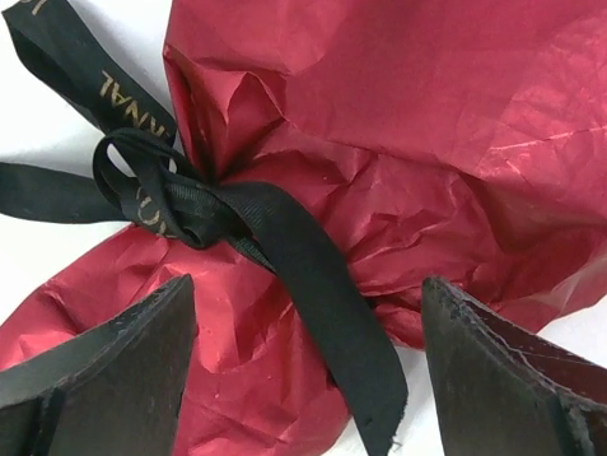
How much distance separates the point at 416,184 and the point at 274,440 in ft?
0.313

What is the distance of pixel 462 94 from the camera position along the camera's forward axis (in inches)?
5.99

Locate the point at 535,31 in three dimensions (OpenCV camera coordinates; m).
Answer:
(0.061, -0.052, 0.143)

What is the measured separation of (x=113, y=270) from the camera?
20.7 centimetres

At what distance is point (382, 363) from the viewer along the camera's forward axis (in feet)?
0.613

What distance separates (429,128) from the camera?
156mm

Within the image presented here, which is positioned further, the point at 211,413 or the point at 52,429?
the point at 211,413

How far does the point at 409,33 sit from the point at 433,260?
0.072 m

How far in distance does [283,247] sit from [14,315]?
107 mm

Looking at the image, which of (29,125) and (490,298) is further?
(29,125)

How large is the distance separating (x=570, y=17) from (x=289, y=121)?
3.63 inches

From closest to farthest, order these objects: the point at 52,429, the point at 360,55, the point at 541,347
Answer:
the point at 52,429, the point at 541,347, the point at 360,55

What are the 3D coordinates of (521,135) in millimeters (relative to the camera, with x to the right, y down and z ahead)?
(58, -25, 145)

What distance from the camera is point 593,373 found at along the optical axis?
0.082 metres

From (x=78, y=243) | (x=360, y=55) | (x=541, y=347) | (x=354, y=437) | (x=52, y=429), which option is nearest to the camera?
(x=52, y=429)

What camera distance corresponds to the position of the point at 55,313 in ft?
0.663

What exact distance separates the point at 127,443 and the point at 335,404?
9.7cm

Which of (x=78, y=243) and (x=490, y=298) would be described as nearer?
(x=490, y=298)

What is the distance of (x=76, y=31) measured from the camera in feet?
0.754

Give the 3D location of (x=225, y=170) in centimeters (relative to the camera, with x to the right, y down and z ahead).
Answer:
(-2.8, -2.1, 20.3)

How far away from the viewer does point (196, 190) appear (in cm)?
18.6

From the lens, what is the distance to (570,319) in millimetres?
208

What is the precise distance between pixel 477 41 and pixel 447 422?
100 mm
